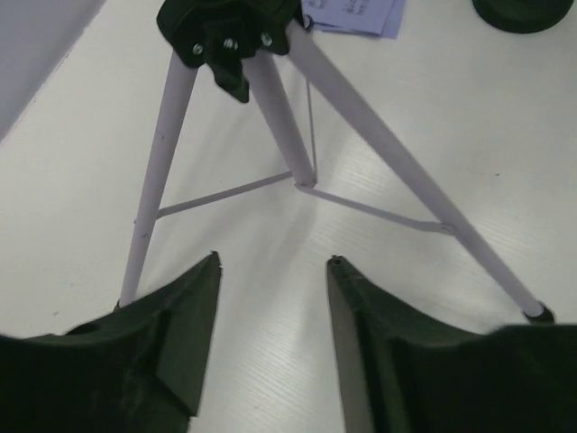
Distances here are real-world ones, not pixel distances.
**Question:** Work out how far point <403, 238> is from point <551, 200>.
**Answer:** Roughly 15.3 centimeters in a straight line.

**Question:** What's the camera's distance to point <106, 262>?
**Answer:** 39.5 centimeters or so.

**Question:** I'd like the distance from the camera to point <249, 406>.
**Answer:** Maybe 33.6 centimeters.

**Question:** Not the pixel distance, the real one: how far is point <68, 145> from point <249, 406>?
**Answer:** Just about 38.1 centimeters.

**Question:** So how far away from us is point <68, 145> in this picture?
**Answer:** Looks like 44.5 centimeters.

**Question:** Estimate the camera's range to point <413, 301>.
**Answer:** Depth: 34.4 centimeters.

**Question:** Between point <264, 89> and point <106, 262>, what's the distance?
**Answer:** Just about 28.1 centimeters.

